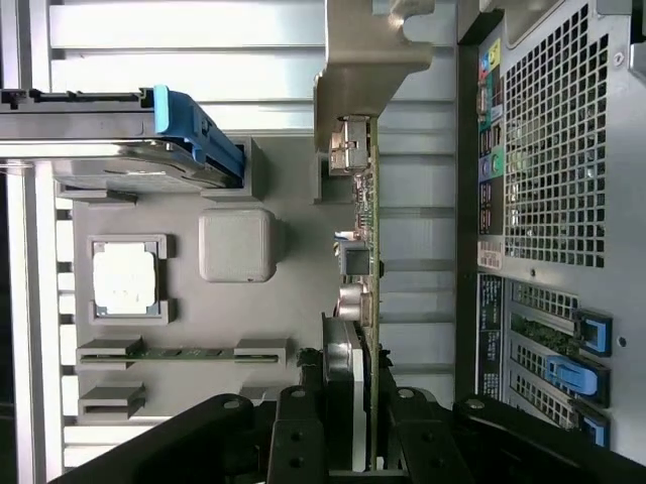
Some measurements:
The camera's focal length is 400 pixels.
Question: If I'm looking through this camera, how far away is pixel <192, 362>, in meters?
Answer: Estimated at 0.27 m.

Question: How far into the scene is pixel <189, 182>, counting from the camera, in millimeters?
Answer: Roughly 223 mm.

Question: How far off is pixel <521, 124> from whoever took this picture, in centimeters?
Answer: 22 cm or so.

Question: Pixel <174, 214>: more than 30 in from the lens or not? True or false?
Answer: False.

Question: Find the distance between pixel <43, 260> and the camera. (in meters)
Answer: 0.30 m.

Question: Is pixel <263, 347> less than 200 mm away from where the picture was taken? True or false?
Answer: False.

